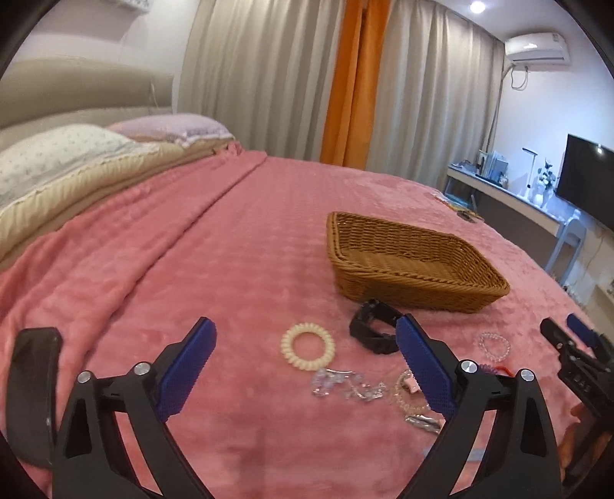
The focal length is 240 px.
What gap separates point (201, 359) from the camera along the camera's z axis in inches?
3.52

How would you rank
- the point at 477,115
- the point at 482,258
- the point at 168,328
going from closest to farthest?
1. the point at 168,328
2. the point at 482,258
3. the point at 477,115

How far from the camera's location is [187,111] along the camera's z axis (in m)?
1.676

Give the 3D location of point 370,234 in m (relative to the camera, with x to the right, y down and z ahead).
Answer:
(0.111, -0.034, 0.405)

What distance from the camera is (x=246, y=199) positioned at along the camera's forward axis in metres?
0.587

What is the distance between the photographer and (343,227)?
0.401m

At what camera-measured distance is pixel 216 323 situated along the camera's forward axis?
228mm

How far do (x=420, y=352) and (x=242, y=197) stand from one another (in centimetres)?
58.9

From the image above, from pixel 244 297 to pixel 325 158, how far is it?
6.229 feet

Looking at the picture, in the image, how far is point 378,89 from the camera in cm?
166.6

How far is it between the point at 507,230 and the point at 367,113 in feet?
5.343

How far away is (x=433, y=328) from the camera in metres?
0.261

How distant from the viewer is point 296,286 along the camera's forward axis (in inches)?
11.98

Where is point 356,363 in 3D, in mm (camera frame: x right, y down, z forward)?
(48, 107, 210)

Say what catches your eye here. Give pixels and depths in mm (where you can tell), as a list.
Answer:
- brown wicker basket (415, 265): 383 mm
- cream coil hair tie (307, 346)
- padded headboard (77, 88)
- black watch (372, 334): 221 mm
- clear bead bracelet (494, 346)
- clear crystal chain (345, 386)

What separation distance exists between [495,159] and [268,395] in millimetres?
2514

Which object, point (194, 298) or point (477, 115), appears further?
point (477, 115)

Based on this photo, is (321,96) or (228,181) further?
(321,96)
